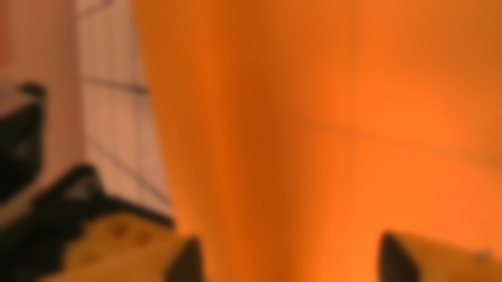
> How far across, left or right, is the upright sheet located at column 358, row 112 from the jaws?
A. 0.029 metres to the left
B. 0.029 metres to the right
B
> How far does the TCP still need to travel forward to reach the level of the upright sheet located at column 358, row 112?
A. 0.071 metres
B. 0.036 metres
A
